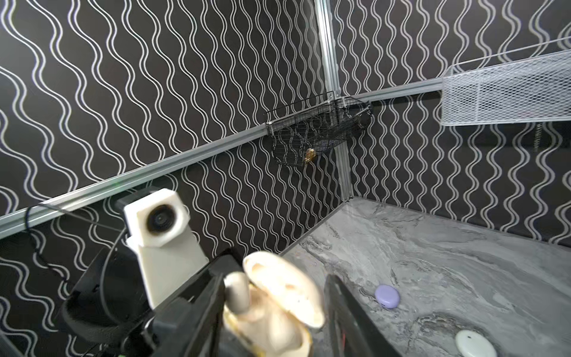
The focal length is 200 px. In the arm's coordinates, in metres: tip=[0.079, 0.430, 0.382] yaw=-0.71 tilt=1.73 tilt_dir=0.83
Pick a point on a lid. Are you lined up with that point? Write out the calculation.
Lid: pixel (276, 277)
Where the gripper would land if lowered straight down: (282, 317)
Gap right in the image ≈ 0.000 m
Gap up in the image ≈ 0.013 m
Image right, in the arm's axes = (cos(yaw), sin(yaw)) = (cos(-0.71), sin(-0.71)) = (0.758, -0.652)
Image up, in the arm's axes = (-sin(yaw), cos(yaw)) = (0.652, 0.758)
Move = gap right · image right + gap up · image up = 0.000 · (0.758, -0.652) + 0.013 · (0.652, 0.758) = (0.008, 0.010) m
Target = tip + move = (0.079, 0.430) + (0.008, 0.010) = (0.087, 0.440) m
Length of the move = √(0.008² + 0.010²) = 0.013 m
Lined up (within 0.02 m)? 0.013 < 0.02, so yes
